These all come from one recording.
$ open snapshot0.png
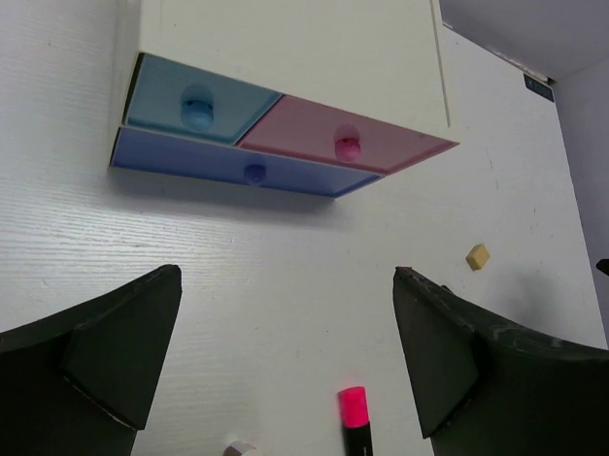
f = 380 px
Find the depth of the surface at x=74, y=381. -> approx. 3.1in
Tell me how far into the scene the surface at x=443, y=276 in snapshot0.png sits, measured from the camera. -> approx. 19.4in
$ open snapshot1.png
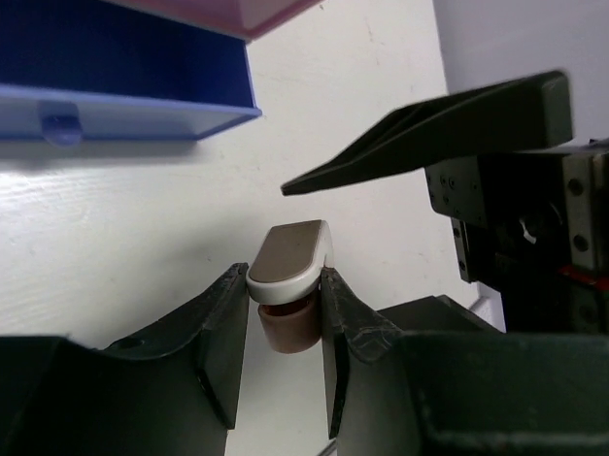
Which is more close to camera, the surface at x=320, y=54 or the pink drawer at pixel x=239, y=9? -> the pink drawer at pixel x=239, y=9
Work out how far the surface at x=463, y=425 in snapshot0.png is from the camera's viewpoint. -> approx. 3.4in
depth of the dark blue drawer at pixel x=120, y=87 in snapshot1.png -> approx. 10.4in
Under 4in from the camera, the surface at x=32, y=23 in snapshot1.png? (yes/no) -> no
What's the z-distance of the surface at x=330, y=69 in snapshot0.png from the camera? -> approx. 9.3in
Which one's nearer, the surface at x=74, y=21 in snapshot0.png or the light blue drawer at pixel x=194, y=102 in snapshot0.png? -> the light blue drawer at pixel x=194, y=102 in snapshot0.png
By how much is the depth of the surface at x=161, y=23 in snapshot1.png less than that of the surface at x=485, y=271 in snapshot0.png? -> 9.9in
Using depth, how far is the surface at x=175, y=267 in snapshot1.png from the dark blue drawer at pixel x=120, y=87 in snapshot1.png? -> approx. 5.3in
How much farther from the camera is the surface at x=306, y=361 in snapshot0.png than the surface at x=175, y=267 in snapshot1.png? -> 3.0in
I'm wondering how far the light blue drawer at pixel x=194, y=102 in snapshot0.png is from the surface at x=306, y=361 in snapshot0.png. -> approx. 10.0in
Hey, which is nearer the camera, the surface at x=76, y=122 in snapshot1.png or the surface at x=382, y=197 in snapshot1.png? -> the surface at x=76, y=122 in snapshot1.png
